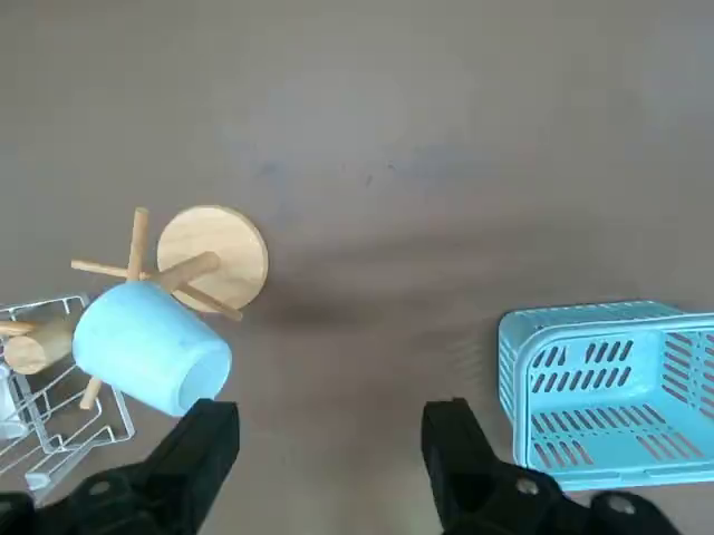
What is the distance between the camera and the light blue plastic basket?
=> The camera is 64.1 centimeters from the light blue plastic basket.
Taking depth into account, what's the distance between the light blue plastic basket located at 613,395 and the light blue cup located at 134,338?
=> Approximately 65.3 centimeters.
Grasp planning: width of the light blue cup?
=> Best guess: 6.7 centimeters.
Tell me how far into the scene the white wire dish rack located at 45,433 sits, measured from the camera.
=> Roughly 64.3 centimeters.
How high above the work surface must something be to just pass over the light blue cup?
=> It reaches 34.7 centimeters.
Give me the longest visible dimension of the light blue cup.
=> Estimated 10.4 centimeters.
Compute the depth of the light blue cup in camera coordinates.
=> 27.8 centimeters, roughly.
